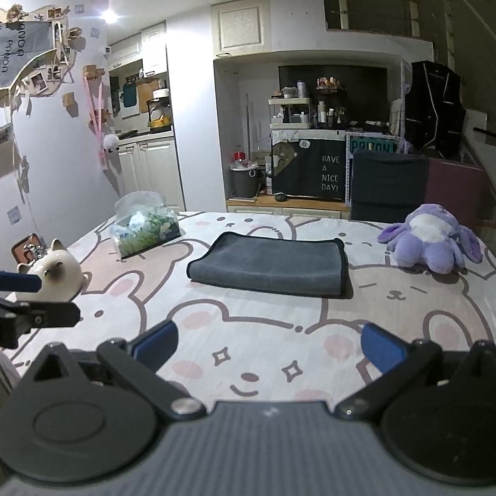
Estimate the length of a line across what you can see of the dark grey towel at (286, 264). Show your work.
Physical size: about 30.9 cm
Edges: (197, 259), (347, 268)
Apparent size = sqrt((347 - 197)^2 + (268 - 259)^2) = 150 px
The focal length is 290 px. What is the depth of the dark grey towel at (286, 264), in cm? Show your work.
Distance from the camera = focal length * physical size / apparent size = 290 * 30.9 / 150 = 59.7 cm
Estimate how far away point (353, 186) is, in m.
1.291
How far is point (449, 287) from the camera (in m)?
0.484
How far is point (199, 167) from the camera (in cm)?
237.6
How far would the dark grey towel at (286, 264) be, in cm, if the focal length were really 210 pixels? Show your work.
Distance from the camera = focal length * physical size / apparent size = 210 * 30.9 / 150 = 43.3 cm
